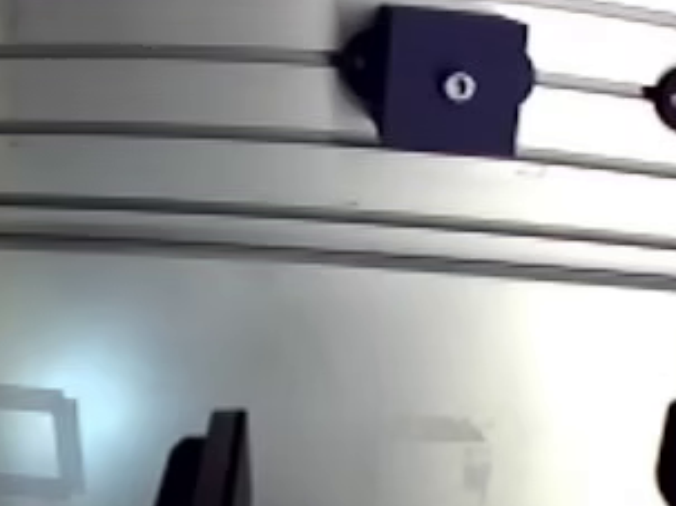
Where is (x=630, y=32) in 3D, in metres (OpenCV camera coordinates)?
(0.184, -0.142, 0.509)

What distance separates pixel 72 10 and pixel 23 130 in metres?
0.09

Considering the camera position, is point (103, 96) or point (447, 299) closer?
point (103, 96)

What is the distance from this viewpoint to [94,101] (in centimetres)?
52.0

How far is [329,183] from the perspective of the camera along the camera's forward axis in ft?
1.78

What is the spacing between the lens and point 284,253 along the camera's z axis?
0.55 m

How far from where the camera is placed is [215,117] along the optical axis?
1.722 feet

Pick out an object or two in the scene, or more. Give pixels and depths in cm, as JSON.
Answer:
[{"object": "table", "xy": [257, 346], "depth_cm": 56.6}, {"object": "block", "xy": [449, 85], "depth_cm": 44.7}]

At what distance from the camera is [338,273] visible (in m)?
0.55

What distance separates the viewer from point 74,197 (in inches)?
21.41

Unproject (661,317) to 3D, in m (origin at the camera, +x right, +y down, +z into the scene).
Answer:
(0.225, 0.042, 0.564)

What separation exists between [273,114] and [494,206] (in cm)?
15.2

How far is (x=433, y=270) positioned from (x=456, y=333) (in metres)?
0.05

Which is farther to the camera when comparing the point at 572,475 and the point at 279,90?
the point at 572,475

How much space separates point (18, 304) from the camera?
552 millimetres

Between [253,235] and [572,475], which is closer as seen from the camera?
[253,235]

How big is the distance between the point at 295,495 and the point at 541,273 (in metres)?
0.24

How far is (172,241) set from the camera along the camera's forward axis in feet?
1.81
